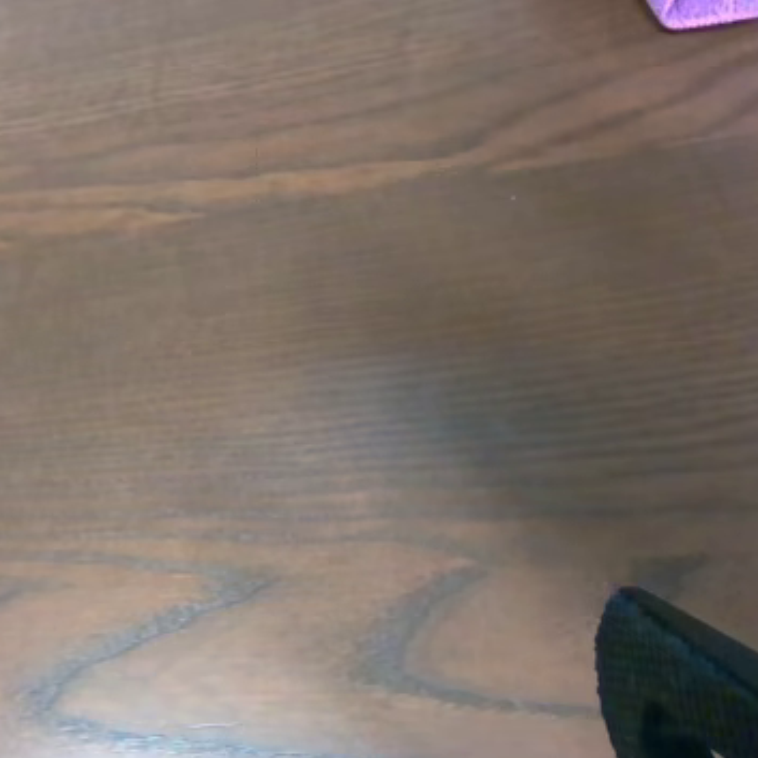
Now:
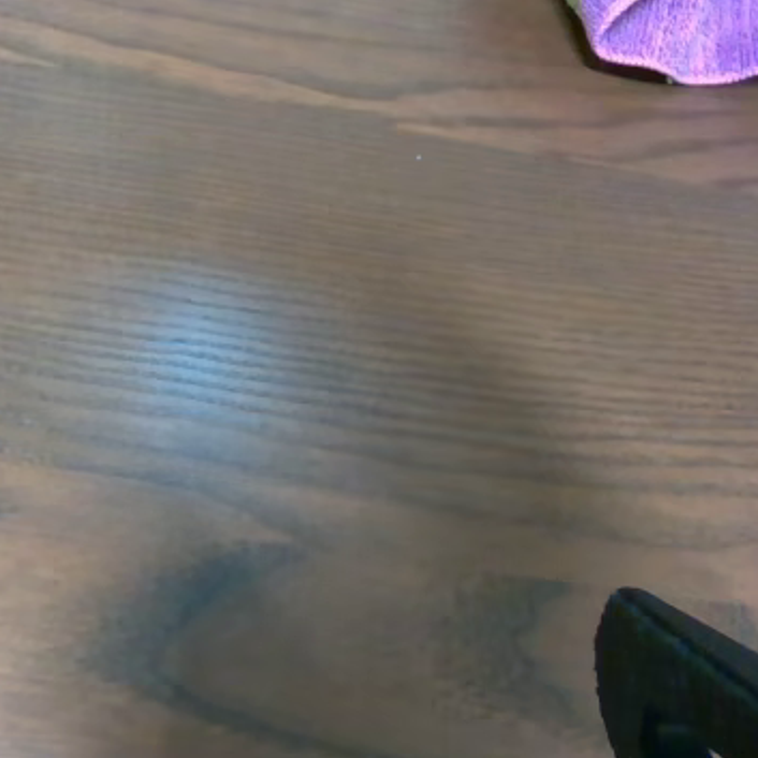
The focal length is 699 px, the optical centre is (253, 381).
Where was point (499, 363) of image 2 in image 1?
[618, 376]
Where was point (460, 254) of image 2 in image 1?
[567, 282]
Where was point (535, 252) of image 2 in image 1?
[637, 258]
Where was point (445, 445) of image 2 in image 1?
[582, 461]
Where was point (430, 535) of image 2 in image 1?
[582, 538]
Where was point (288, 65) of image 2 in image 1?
[381, 143]
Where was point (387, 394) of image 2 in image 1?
[526, 428]
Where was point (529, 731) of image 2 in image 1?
hidden
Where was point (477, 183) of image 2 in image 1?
[572, 205]
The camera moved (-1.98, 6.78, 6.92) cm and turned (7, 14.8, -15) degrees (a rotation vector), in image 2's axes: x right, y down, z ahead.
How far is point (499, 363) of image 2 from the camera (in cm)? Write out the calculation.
Same point in image 1: (618, 376)
Lens distortion: small
Corrected for the turn = (618, 376) rotated by (-7, -14.8, 15) degrees = (396, 523)
Parallax in y = 523 - 363 = 160 px
Pixels from centre = 523 - 381 = 142 px
Depth = (focal length × move down - pixels from centre × move ahead) / parallax = (699 × 6.78 - 142 × 6.92) / 160 = (4739.22 - 982.64) / 160 = 3756.58 / 160 = 23.5 cm
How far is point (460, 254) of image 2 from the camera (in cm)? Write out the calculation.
Same point in image 1: (567, 282)
Lens distortion: small
Corrected for the turn = (567, 282) rotated by (-7, -14.8, 15) degrees = (372, 427)
Parallax in y = 427 - 254 = 173 px
Pixels from centre = 427 - 381 = 46 px
Depth = (focal length × move down - pixels from centre × move ahead) / parallax = (699 × 6.78 - 46 × 6.92) / 173 = (4739.22 - 318.32) / 173 = 4420.9 / 173 = 25.6 cm
